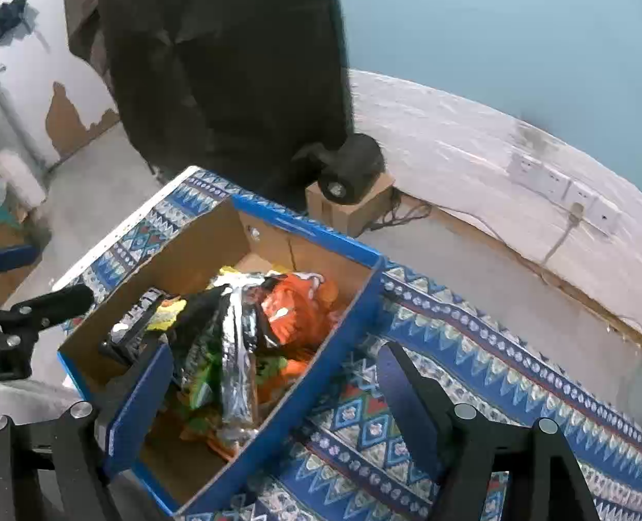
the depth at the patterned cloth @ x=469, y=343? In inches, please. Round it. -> The patterned cloth @ x=469, y=343 sits about 13 inches away.
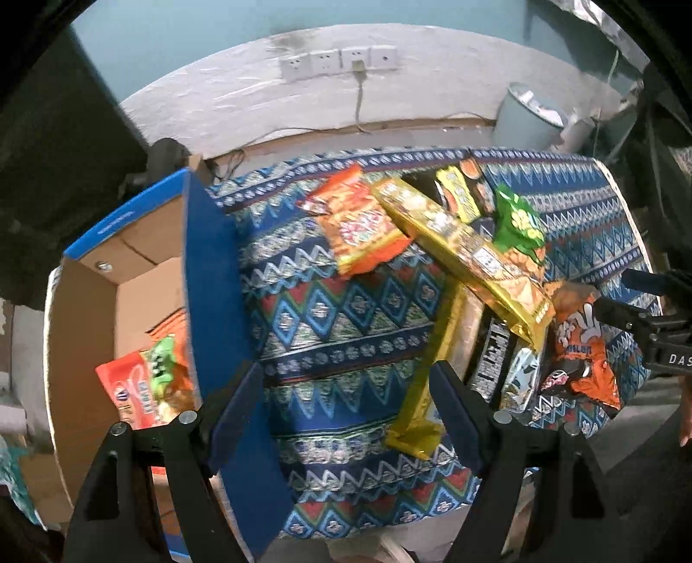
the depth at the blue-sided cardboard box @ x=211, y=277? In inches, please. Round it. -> The blue-sided cardboard box @ x=211, y=277 sits about 8 inches away.
